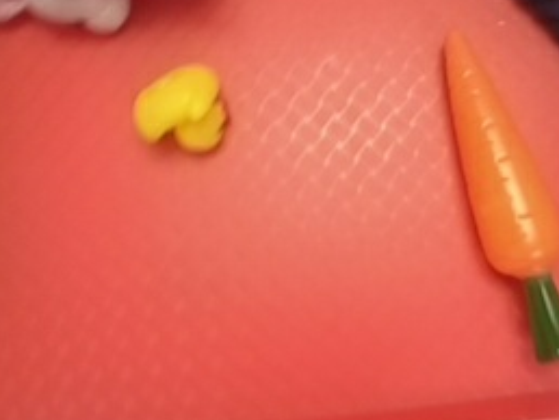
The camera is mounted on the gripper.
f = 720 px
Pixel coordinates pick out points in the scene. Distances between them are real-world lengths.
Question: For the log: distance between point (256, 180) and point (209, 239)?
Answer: 28 mm

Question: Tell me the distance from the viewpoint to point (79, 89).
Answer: 284 mm

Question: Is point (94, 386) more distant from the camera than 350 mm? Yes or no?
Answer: no

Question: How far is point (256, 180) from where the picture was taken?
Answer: 273 mm

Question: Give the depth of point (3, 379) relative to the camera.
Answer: 272 mm

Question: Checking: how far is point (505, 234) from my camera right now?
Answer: 245 mm

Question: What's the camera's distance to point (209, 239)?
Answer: 272 mm

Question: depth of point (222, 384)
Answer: 266 mm

